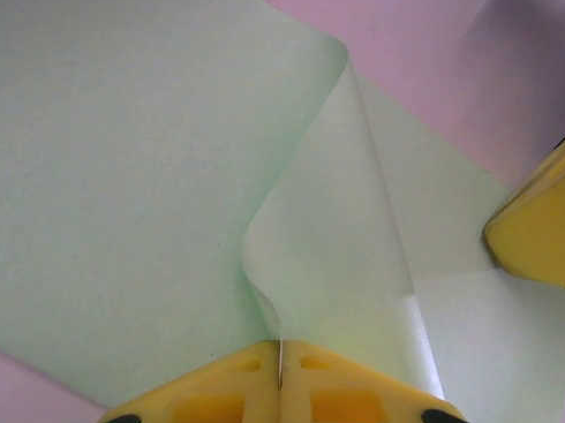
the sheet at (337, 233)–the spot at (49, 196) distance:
0.065 metres
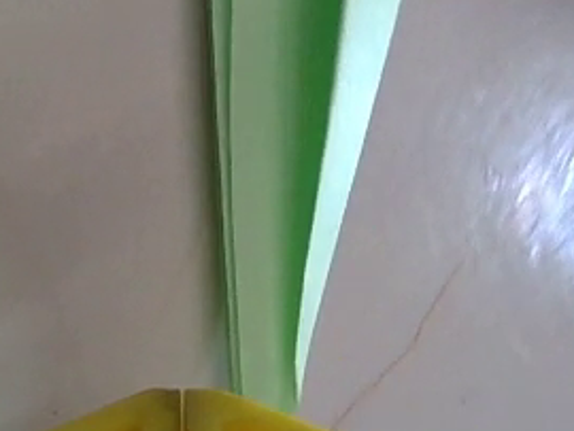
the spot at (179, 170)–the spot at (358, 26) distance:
0.036 metres
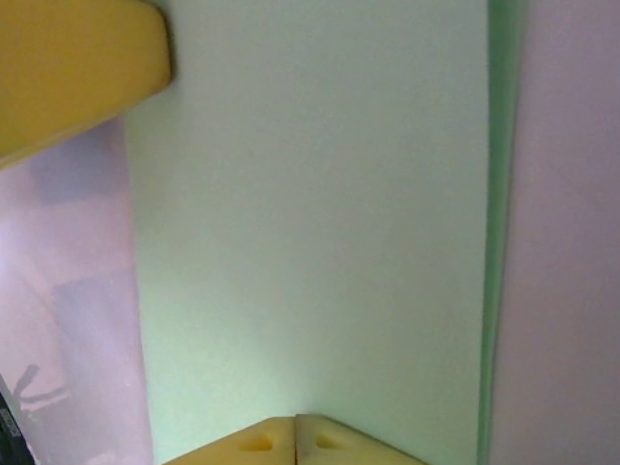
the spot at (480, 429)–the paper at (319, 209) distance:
0.038 metres
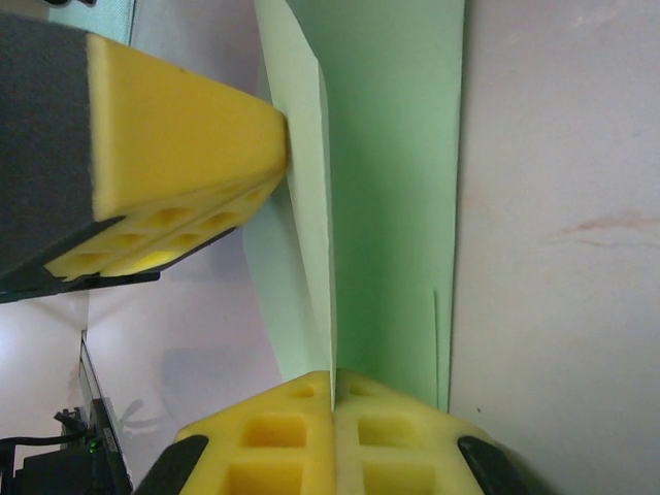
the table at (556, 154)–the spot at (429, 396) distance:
0.052 metres
